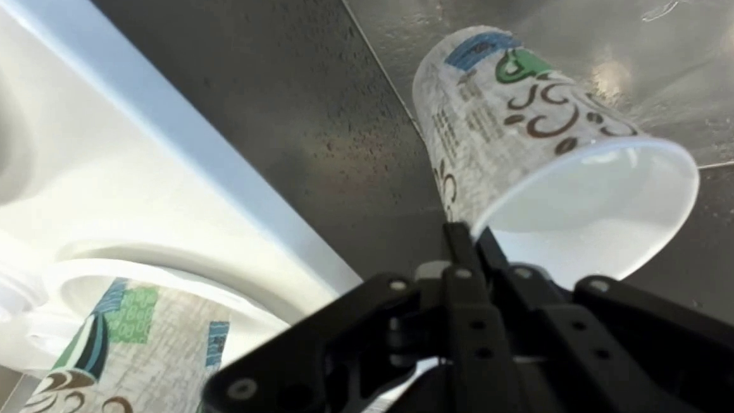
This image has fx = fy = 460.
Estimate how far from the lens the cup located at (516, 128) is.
Its depth is about 154 mm.
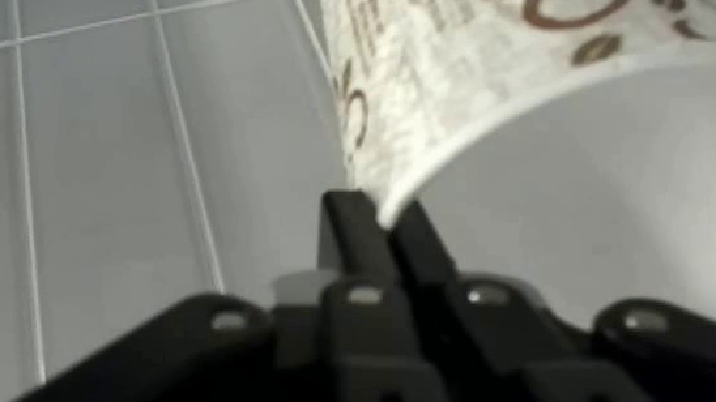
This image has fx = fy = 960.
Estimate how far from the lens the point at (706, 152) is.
Its depth is about 192 mm.
